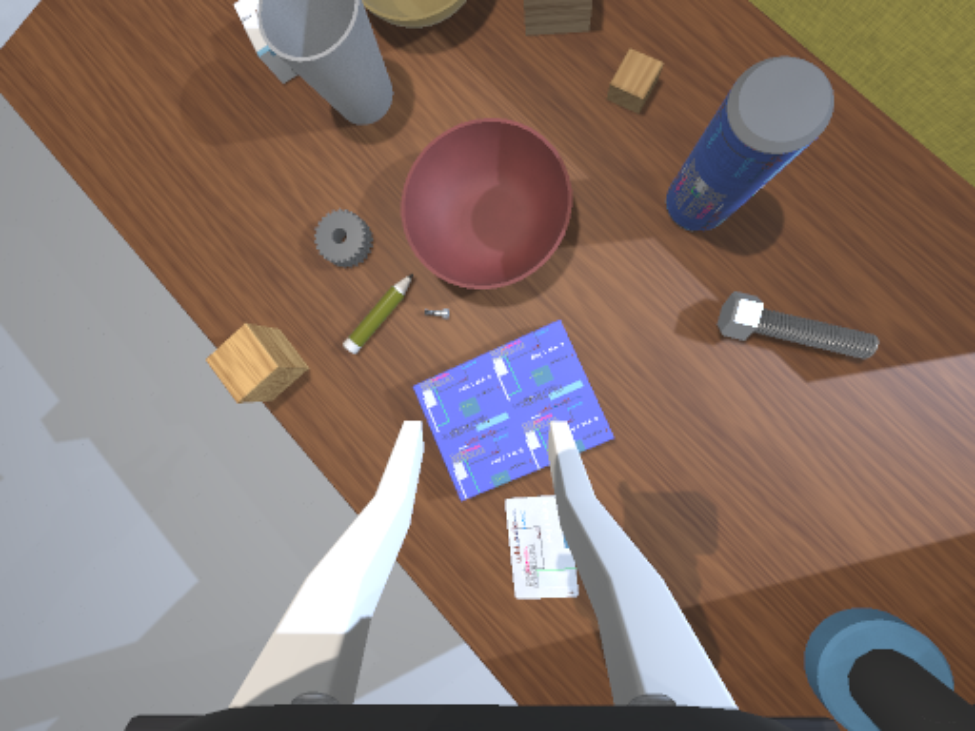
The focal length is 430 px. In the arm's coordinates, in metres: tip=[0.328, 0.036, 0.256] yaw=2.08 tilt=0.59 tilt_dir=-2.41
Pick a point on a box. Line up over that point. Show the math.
Box: at (509, 410)
Going straight down, the gripper lands at: (528, 396)
Error right in the image ≈ -0.015 m
Error up in the image ≈ -0.011 m
Image right, in the arm's axes = (cos(yaw), sin(yaw)) = (cos(2.08), sin(2.08)) = (-0.487, 0.873)
Image up, in the arm's axes = (-sin(yaw), cos(yaw)) = (-0.873, -0.487)
Move = error right · image right + error up · image up = -0.015 · (-0.487, 0.873) + (-0.011) · (-0.873, -0.487) = (0.017, -0.008) m
Target = tip + move = (0.328, 0.036) + (0.017, -0.008) = (0.345, 0.028) m
Distance to move = √(0.017² + (-0.008)²) = 0.019 m
Already lined up (within 0.02 m)? 0.019 < 0.02, so yes
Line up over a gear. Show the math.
Gear: at (338, 231)
Going straight down, the gripper lands at: (528, 396)
Error right in the image ≈ -0.173 m
Error up in the image ≈ 0.148 m
Image right, in the arm's axes = (cos(yaw), sin(yaw)) = (cos(2.08), sin(2.08)) = (-0.487, 0.873)
Image up, in the arm's axes = (-sin(yaw), cos(yaw)) = (-0.873, -0.487)
Move = error right · image right + error up · image up = -0.173 · (-0.487, 0.873) + 0.148 · (-0.873, -0.487) = (-0.045, -0.223) m
Target = tip + move = (0.328, 0.036) + (-0.045, -0.223) = (0.283, -0.187) m
Distance to move = √((-0.045)² + (-0.223)²) = 0.227 m
Already lined up (within 0.02 m)? 0.227 ≥ 0.02, so no
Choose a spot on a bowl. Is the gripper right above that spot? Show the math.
Bowl: at (486, 202)
Going straight down, the gripper lands at: (528, 396)
Error right in the image ≈ -0.038 m
Error up in the image ≈ 0.170 m
Image right, in the arm's axes = (cos(yaw), sin(yaw)) = (cos(2.08), sin(2.08)) = (-0.487, 0.873)
Image up, in the arm's axes = (-sin(yaw), cos(yaw)) = (-0.873, -0.487)
Move = error right · image right + error up · image up = -0.038 · (-0.487, 0.873) + 0.170 · (-0.873, -0.487) = (-0.130, -0.116) m
Target = tip + move = (0.328, 0.036) + (-0.130, -0.116) = (0.198, -0.080) m
Distance to move = √((-0.130)² + (-0.116)²) = 0.174 m
Lined up (within 0.02 m)? 0.174 ≥ 0.02, so no
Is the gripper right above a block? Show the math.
Block: at (256, 364)
Going straight down, the gripper lands at: (528, 396)
Error right in the image ≈ -0.226 m
Error up in the image ≈ 0.026 m
Image right, in the arm's axes = (cos(yaw), sin(yaw)) = (cos(2.08), sin(2.08)) = (-0.487, 0.873)
Image up, in the arm's axes = (-sin(yaw), cos(yaw)) = (-0.873, -0.487)
Move = error right · image right + error up · image up = -0.226 · (-0.487, 0.873) + 0.026 · (-0.873, -0.487) = (0.087, -0.210) m
Target = tip + move = (0.328, 0.036) + (0.087, -0.210) = (0.415, -0.174) m
Distance to move = √(0.087² + (-0.210)²) = 0.227 m
Lined up (within 0.02 m)? 0.227 ≥ 0.02, so no
